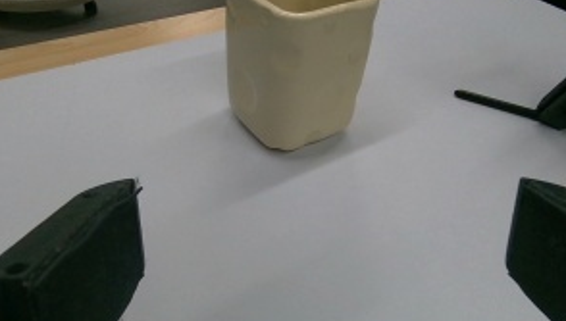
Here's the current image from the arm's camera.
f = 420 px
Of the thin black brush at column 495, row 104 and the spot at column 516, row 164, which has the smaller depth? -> spot at column 516, row 164
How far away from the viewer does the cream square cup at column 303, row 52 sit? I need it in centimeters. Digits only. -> 25
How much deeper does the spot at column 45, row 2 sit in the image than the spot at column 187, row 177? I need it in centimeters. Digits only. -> 134
